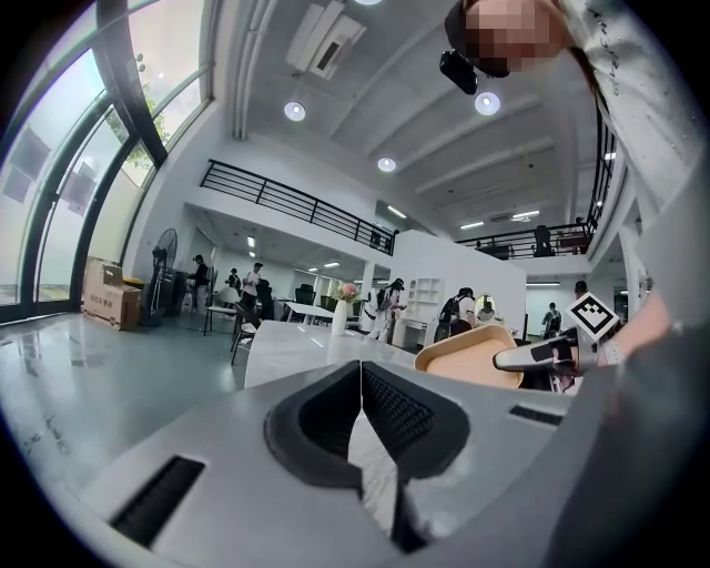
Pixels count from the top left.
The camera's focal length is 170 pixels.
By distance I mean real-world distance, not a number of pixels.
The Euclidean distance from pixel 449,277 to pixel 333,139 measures 5.4 metres.
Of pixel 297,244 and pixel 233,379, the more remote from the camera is pixel 297,244.
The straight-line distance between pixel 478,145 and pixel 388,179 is 3.3 metres.
